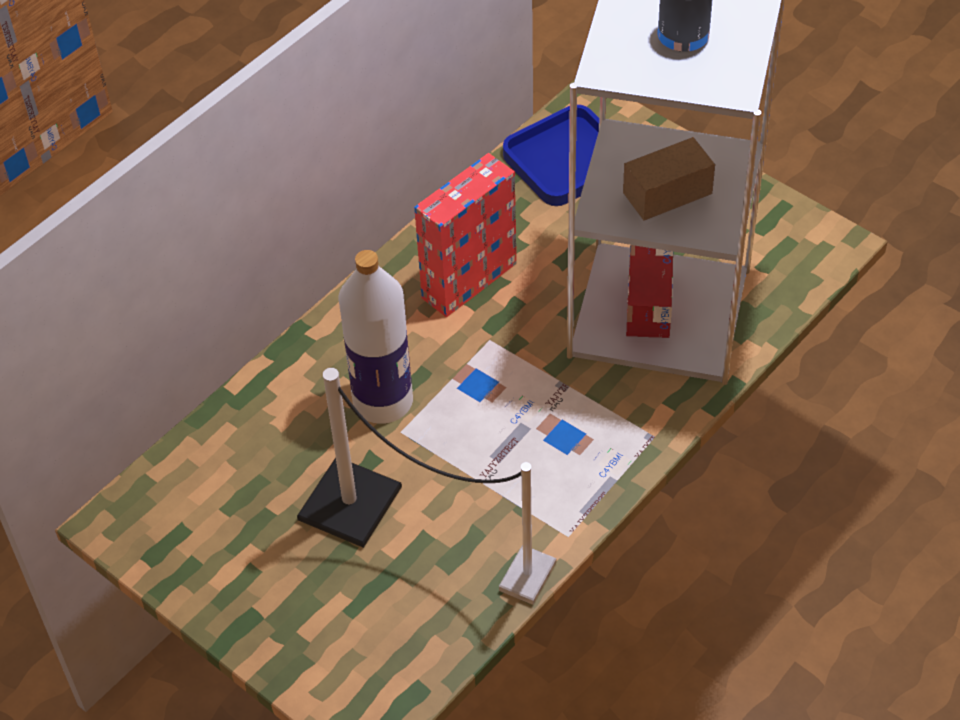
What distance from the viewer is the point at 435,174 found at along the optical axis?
318.4cm

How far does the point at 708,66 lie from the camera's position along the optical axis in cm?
236.3

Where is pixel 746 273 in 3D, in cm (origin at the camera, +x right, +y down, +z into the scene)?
(40.5, -13.1, 286.7)

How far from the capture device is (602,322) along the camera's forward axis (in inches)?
110.27

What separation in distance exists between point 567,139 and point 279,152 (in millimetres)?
512

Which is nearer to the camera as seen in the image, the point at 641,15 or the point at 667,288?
the point at 641,15

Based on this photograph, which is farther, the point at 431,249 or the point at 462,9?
the point at 462,9

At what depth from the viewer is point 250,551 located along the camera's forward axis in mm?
2587

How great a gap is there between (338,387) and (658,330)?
574 mm

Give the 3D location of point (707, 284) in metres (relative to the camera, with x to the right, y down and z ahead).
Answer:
(0.342, -0.114, 2.840)

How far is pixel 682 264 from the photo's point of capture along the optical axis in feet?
9.40

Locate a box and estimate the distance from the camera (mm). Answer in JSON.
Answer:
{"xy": [466, 234], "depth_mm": 2734}

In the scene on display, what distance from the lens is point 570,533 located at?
2.59 meters

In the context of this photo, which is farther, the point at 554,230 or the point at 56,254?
the point at 554,230

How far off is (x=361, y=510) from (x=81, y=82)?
5.564 ft

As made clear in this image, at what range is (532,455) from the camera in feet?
8.77

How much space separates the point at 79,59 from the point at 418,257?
1.43 meters

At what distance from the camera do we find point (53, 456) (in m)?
2.73
